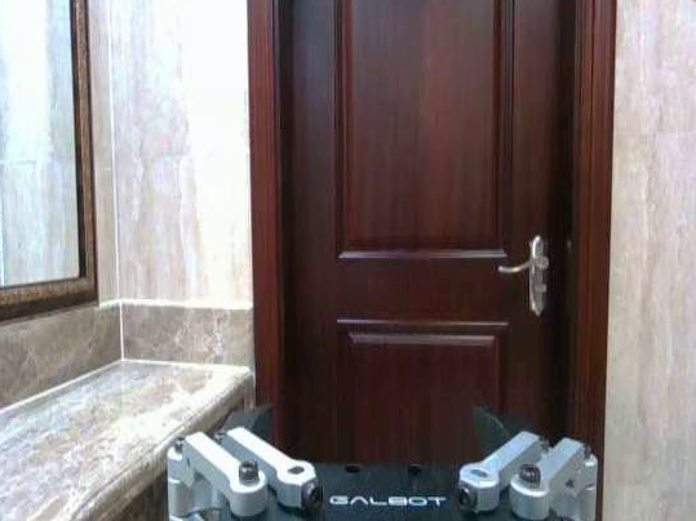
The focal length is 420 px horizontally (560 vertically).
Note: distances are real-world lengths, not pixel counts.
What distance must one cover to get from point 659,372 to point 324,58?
38.66 inches

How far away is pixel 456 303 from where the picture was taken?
3.500 feet

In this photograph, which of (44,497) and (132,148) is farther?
(132,148)

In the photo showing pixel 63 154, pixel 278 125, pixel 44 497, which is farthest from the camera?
pixel 63 154

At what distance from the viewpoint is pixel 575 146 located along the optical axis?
3.094 ft

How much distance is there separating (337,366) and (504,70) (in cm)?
71.2

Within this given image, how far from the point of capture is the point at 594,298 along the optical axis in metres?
0.91

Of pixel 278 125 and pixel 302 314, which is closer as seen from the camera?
pixel 278 125

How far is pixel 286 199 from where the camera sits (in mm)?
1067

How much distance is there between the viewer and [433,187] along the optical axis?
1.07m

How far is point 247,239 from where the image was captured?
41.30 inches

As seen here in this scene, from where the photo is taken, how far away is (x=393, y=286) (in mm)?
1092

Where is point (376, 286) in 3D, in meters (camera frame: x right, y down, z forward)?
(0.076, 0.053, 1.099)

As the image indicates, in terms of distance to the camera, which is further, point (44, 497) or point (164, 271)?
point (164, 271)

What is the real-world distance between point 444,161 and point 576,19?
37.1cm

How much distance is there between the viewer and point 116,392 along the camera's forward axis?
87.3cm

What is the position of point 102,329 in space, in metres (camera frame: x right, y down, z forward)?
(-0.602, 0.128, 1.023)

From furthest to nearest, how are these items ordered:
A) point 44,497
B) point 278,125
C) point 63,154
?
point 63,154 > point 278,125 > point 44,497

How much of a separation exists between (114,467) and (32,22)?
100.5 centimetres

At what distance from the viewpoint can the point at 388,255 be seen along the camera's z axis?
109.5cm

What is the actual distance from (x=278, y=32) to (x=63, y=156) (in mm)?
626

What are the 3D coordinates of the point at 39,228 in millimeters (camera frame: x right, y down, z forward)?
(-828, -63, 1124)

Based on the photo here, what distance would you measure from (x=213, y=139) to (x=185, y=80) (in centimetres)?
13.9
